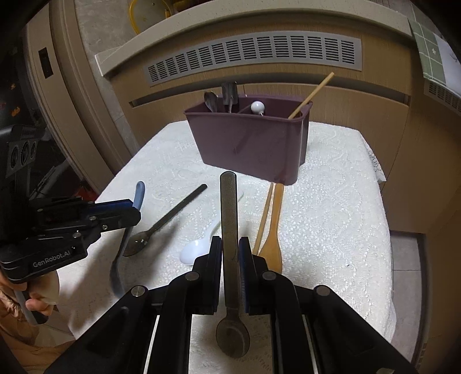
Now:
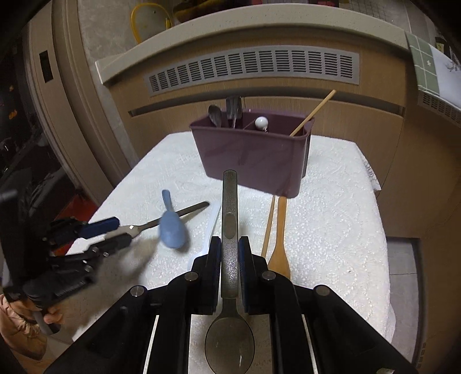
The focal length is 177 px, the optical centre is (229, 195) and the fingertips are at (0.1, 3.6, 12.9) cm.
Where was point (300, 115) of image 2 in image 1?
[298, 99]
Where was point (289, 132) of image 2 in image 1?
[285, 116]
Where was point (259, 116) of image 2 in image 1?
[255, 101]
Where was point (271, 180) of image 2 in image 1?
[267, 166]
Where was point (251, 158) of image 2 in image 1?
[247, 144]
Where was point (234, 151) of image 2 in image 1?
[230, 137]
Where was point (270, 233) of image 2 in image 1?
[266, 222]
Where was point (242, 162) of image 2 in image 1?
[238, 150]
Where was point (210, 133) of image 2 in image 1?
[205, 119]
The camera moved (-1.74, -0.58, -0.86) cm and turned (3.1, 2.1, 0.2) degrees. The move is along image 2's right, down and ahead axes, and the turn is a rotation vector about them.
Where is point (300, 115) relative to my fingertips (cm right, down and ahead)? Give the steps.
In image 1: (298, 99)
Lens distortion: significant, but it mostly cancels in the depth
With the camera's turn undone = (298, 99) rotated by (-3.1, -2.1, -0.2) degrees = (289, 112)
Disparity in x = 289 - 300 = -11 px
Pixels from centre = 289 - 229 = 60 px
Depth = (focal length * move right - pixels from centre * move ahead) / disparity = (177 * (-1.74) - 60 * (-0.86)) / (-11) = (-307.98 - (-51.6)) / (-11) = -256.38 / (-11) = 23.3 cm
Right of the camera: about 10.7 cm
Down from the camera: about -12.0 cm
Offset = (right, down, depth) - fingertips = (10.7, -12.0, 23.3) - (0.1, 3.6, 12.9) = (10.6, -15.6, 10.4) cm
Between the fingers? no
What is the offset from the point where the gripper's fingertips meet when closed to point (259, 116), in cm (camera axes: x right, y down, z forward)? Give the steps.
In image 1: (255, 101)
Lens distortion: significant, but it mostly cancels in the depth
With the camera's turn undone = (255, 101) rotated by (-3.1, -2.1, -0.2) degrees = (248, 113)
Disparity in x = 248 - 259 = -11 px
Pixels from centre = 248 - 229 = 19 px
Depth = (focal length * move right - pixels from centre * move ahead) / disparity = (177 * (-1.74) - 19 * (-0.86)) / (-11) = (-307.98 - (-16.34)) / (-11) = -291.64 / (-11) = 26.5 cm
Right of the camera: about 4.8 cm
Down from the camera: about -12.8 cm
Offset = (right, down, depth) - fingertips = (4.8, -12.8, 26.5) - (0.1, 3.6, 12.9) = (4.7, -16.4, 13.6) cm
Between the fingers? no
